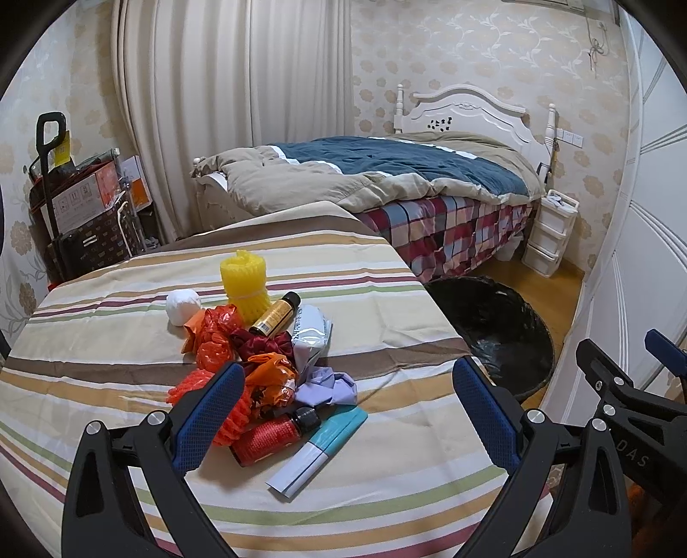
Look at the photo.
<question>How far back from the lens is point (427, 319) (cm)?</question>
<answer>28.3 centimetres</answer>
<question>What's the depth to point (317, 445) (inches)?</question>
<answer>6.5 inches</answer>
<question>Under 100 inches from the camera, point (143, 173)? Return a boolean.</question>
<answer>true</answer>
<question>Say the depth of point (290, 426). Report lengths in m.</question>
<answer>0.167 metres</answer>
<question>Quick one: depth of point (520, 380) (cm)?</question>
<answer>34.2 centimetres</answer>
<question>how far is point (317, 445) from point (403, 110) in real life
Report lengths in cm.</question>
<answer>288.4 centimetres</answer>
